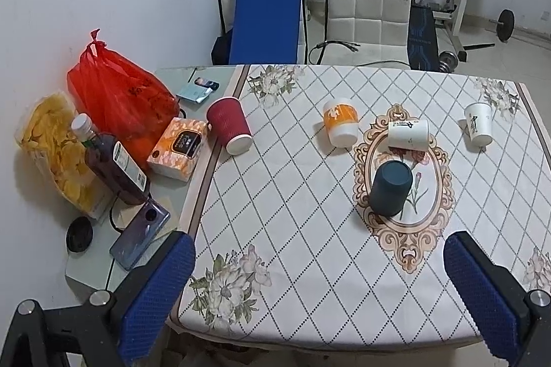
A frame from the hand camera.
1. Suppose the orange-and-white cup seen at column 341, row 122 stays put and the white paper cup seen at column 478, row 124 is blown toward it. Would the white paper cup seen at column 478, row 124 drift to the right in the photo?
no
2. Which of the orange-and-white cup seen at column 341, row 122 or the dark bottle seen at column 112, row 164 would a right-to-left scan of the image pass over first?
the orange-and-white cup
3. If this photo were cropped to just its left half, would most of the white paper cup seen at column 478, row 124 survive the crop?
no
4. Which thirds line would the orange box seen at column 178, row 148 have to cross the centre of the frame to reach: left or right?
right
